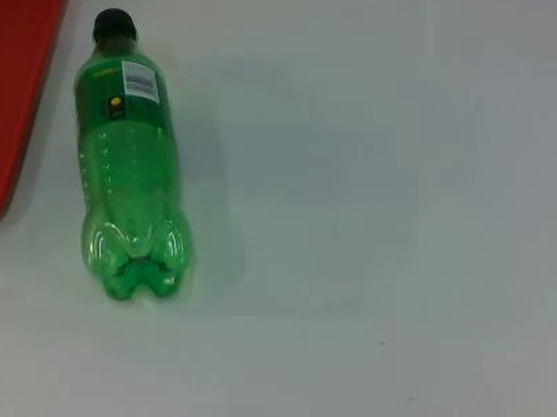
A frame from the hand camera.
[request] What's the distance to the surface at [7, 199] from the camera position (meters)? No need to be exact.
[reply] 0.52 meters
[request] What's the distance to the surface at [132, 194] from the camera position (meters)? No need to be exact.
[reply] 0.47 meters
[request] What's the distance to the surface at [481, 387] from the camera position (meters)? No need to be exact.
[reply] 0.44 meters
[request] What's the distance to the surface at [248, 235] from the camera position (meters)? No need to be exact.
[reply] 0.51 meters
[request] What's the distance to the surface at [135, 136] from the camera position (meters)? No need to be exact.
[reply] 0.49 meters
[request] What's the distance to the surface at [94, 141] from the camera position (meters)? No need to be exact.
[reply] 0.50 meters
